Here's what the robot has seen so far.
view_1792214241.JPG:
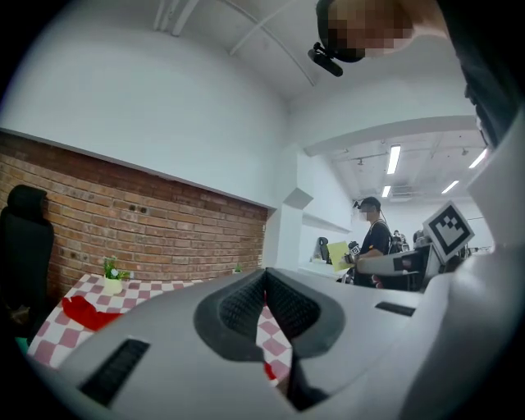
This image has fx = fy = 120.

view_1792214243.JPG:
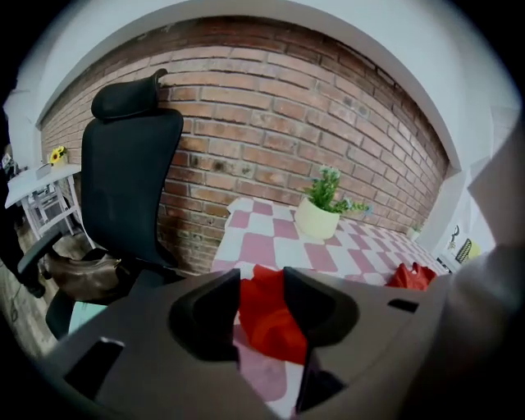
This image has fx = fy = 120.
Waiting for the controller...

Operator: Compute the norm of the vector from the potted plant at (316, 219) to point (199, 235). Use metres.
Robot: 0.494 metres
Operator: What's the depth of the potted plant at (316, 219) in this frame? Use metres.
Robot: 0.292 metres
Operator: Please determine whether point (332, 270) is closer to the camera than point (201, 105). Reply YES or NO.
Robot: YES
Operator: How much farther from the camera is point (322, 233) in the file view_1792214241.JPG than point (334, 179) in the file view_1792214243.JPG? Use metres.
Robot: 2.253 metres
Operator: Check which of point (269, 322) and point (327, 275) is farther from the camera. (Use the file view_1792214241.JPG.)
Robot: point (327, 275)
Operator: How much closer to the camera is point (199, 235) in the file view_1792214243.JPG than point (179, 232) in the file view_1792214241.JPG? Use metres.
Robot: 0.208 metres
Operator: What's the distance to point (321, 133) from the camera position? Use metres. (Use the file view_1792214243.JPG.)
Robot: 0.361 metres
